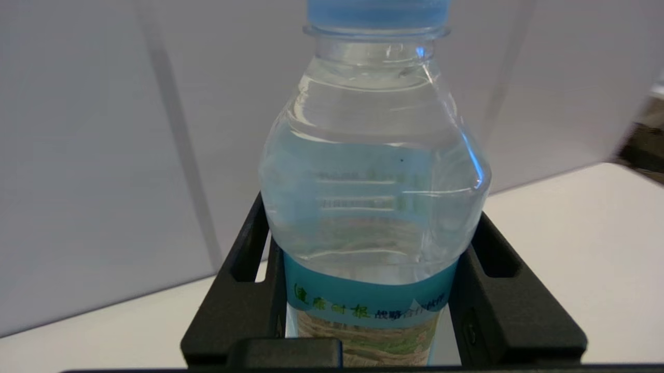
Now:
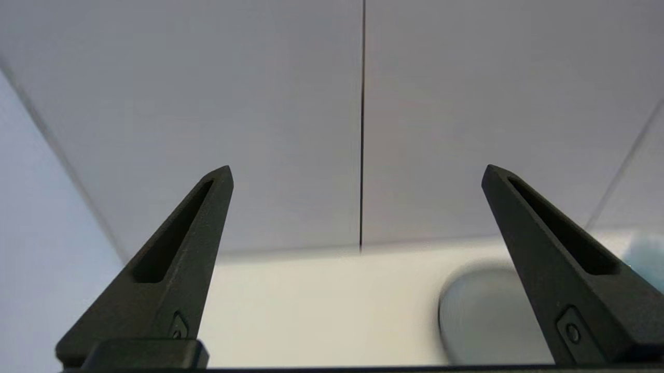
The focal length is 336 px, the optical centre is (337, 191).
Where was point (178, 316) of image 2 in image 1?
on the gripper
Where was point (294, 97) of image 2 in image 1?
[23, 72]
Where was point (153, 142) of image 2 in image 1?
out of view
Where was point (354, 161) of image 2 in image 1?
[169, 165]
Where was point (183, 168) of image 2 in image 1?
out of view
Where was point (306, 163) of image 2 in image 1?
[89, 179]
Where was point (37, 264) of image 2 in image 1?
out of view
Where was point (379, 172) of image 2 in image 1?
[212, 176]
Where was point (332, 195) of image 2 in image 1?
[150, 217]
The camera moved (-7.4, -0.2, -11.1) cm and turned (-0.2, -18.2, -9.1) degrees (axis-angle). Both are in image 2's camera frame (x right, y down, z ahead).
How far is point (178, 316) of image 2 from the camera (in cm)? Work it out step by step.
Same point in image 1: it moves with the camera, so can't triangulate
Depth by eye ~ 7.5 cm
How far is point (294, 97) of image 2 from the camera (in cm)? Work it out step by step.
Same point in image 1: (23, 72)
Lens distortion: small
Without the rotation = (23, 72) rotated by (0.2, 18.2, 9.1) degrees = (198, 62)
Disparity in x = 198 - 294 = -96 px
Pixels from centre = 198 - 337 = -139 px
Depth = (focal length * move right - pixels from centre * move ahead) / disparity = (336 * (-7.4) - (-139) * (-11.1)) / (-96) = (-2486.4 - 1542.9) / (-96) = -4029.3 / (-96) = 42.0 cm
